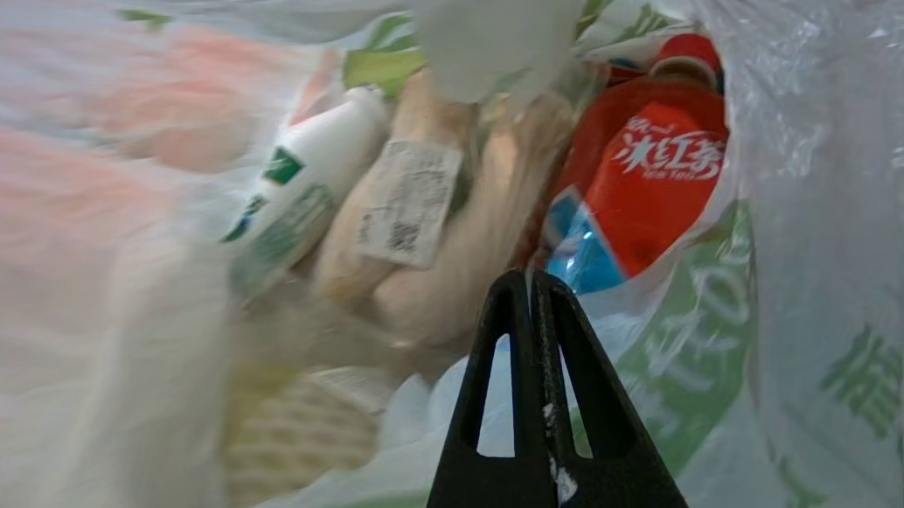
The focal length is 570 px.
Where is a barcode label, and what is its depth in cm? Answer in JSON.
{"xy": [406, 209], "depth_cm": 27.1}
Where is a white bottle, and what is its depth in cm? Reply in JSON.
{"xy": [328, 148], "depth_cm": 29.5}
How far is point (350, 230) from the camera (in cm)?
27.5
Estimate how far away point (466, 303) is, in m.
0.266
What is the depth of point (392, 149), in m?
0.283
